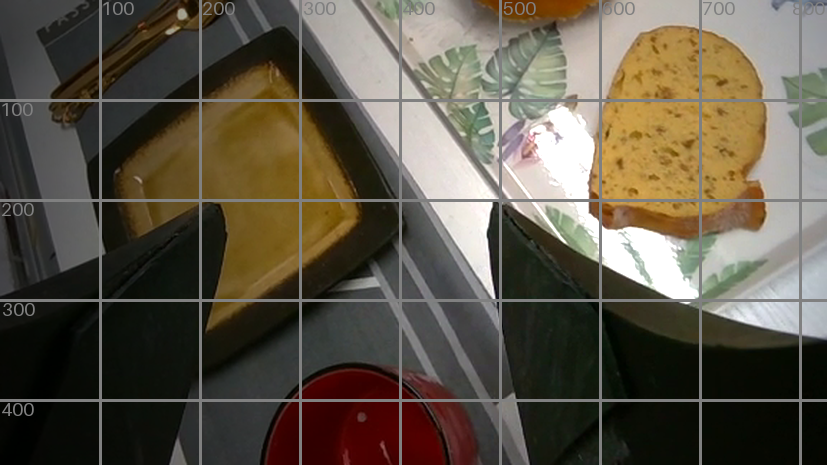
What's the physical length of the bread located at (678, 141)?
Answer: 4.7 inches
